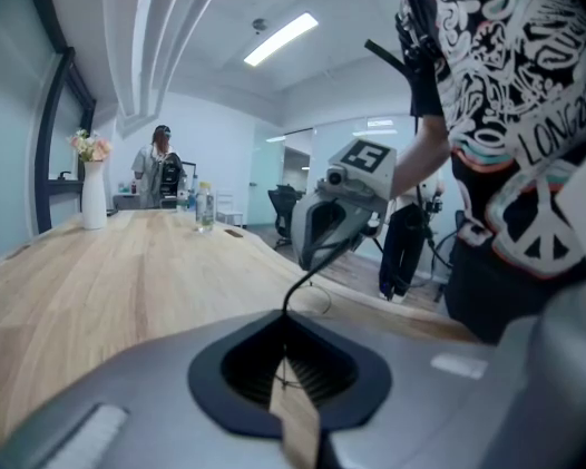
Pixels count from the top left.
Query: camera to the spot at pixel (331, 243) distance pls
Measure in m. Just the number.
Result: 0.174
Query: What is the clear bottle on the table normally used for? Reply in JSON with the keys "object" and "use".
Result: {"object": "clear bottle", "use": "holding liquids such as drinking water"}
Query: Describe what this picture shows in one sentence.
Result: A wide-angle view from a gripper shows a wooden table with a vase of flowers and a bottle in an office-like room, with a person in a patterned black and white shirt close by on the right, another gripper device near them, and other people in the background.
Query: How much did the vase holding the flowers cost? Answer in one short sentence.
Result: The photo can't show what the vase cost.
